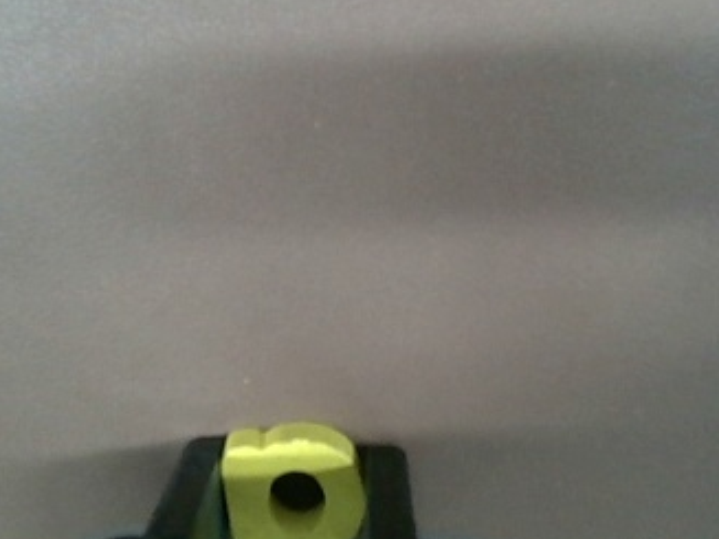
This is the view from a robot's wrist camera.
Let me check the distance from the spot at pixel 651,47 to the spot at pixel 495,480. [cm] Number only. 8.2
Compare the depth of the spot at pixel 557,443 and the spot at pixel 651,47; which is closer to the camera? spot at pixel 651,47
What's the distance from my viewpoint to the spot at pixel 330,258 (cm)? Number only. 15.0
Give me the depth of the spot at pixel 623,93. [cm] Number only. 14.1
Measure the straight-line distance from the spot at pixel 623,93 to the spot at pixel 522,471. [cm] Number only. 7.1
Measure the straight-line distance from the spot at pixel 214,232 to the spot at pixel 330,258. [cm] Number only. 2.1
